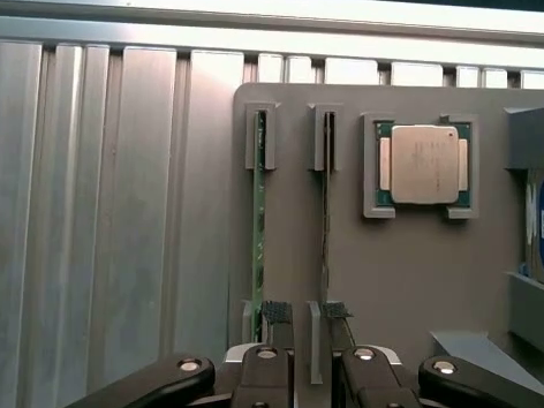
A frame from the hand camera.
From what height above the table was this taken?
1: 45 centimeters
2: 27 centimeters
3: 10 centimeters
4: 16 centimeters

2

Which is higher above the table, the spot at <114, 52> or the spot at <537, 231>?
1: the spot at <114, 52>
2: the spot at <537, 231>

2

